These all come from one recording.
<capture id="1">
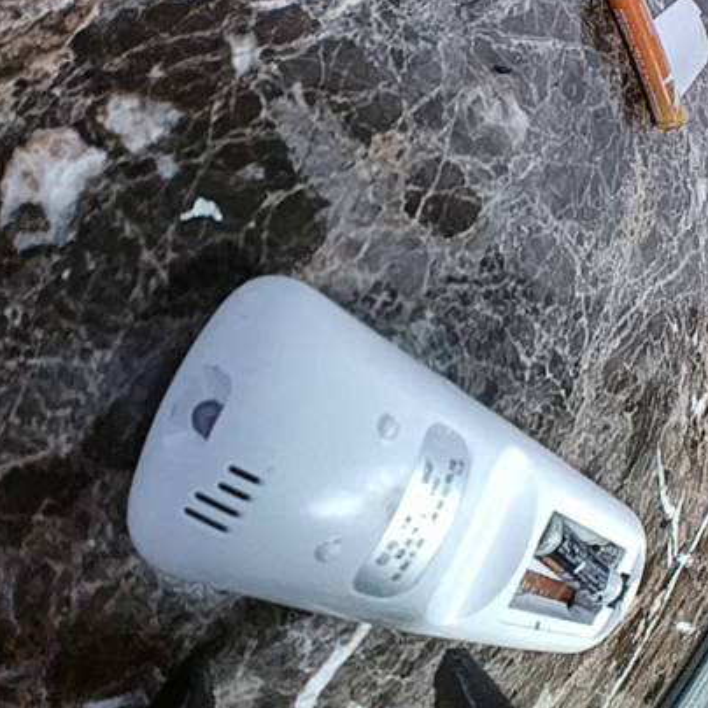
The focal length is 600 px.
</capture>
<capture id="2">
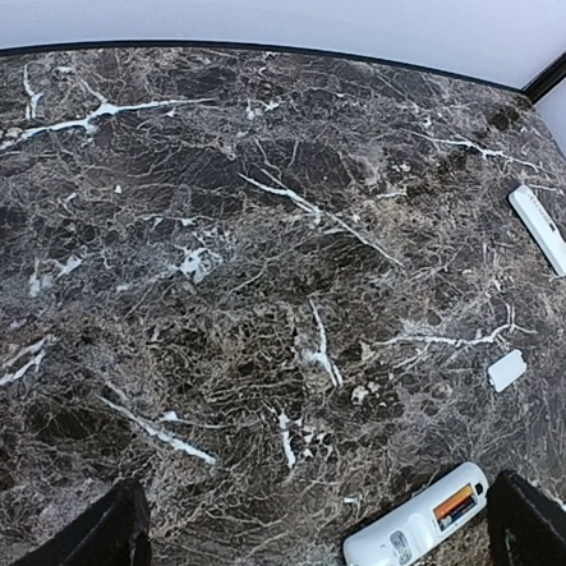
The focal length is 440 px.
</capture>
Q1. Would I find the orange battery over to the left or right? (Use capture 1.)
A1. Right

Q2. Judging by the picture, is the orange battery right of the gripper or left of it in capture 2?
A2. Right

